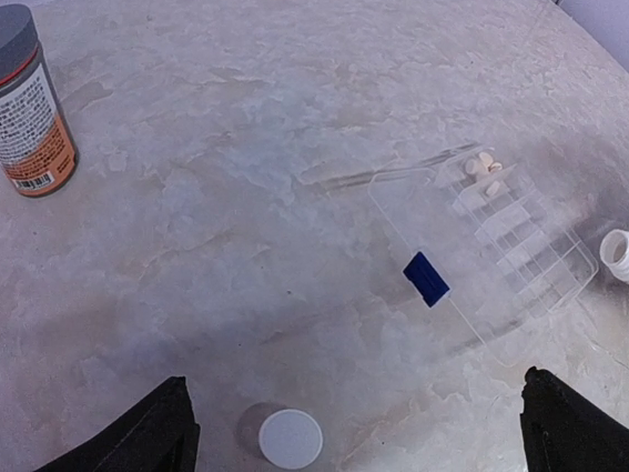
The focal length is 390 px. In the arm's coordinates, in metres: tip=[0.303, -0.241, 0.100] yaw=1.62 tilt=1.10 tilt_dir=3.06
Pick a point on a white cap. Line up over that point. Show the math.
White cap: pixel (288, 435)
Where the gripper would land: (312, 422)
Gap right in the picture ≈ -0.010 m
Gap up in the picture ≈ -0.007 m
Picture right, in the arm's axes = (cos(yaw), sin(yaw)) = (cos(1.62), sin(1.62)) = (-0.049, 0.999)
Picture up, in the arm's axes = (-sin(yaw), cos(yaw)) = (-0.999, -0.049)
Move = gap right · picture right + gap up · picture up = -0.010 · (-0.049, 0.999) + (-0.007) · (-0.999, -0.049) = (0.007, -0.010) m
New position = tip + move = (0.303, -0.241) + (0.007, -0.010) = (0.310, -0.251) m
Length of the move = √(0.007² + (-0.010)²) = 0.012 m
Lined up to begin with (within 0.02 m)? 0.012 < 0.02, so yes
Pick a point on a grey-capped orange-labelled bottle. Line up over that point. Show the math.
Grey-capped orange-labelled bottle: pixel (37, 154)
Where the gripper would land: (312, 422)
Gap right in the picture ≈ -0.166 m
Gap up in the picture ≈ 0.108 m
Picture right, in the arm's axes = (cos(yaw), sin(yaw)) = (cos(1.62), sin(1.62)) = (-0.049, 0.999)
Picture up, in the arm's axes = (-sin(yaw), cos(yaw)) = (-0.999, -0.049)
Move = gap right · picture right + gap up · picture up = -0.166 · (-0.049, 0.999) + 0.108 · (-0.999, -0.049) = (-0.100, -0.171) m
New position = tip + move = (0.303, -0.241) + (-0.100, -0.171) = (0.203, -0.412) m
Length of the move = √((-0.100)² + (-0.171)²) = 0.198 m
Lined up to begin with (within 0.02 m)? 0.198 ≥ 0.02, so no
